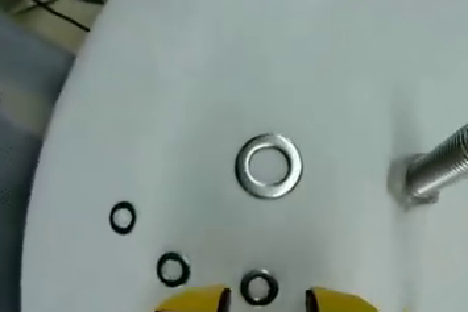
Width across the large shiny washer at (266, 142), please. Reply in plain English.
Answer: The width of the large shiny washer at (266, 142) is 34 mm.
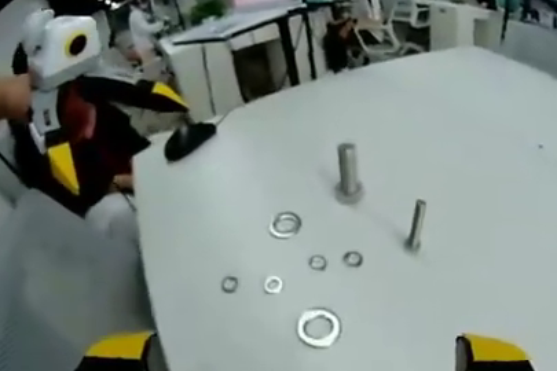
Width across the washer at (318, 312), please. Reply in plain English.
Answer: The width of the washer at (318, 312) is 35 mm.
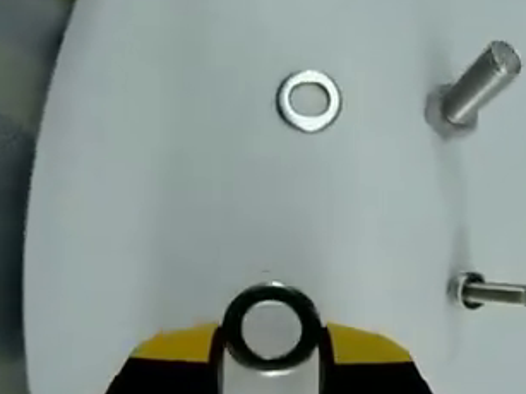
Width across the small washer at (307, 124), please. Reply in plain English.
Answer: The width of the small washer at (307, 124) is 33 mm.
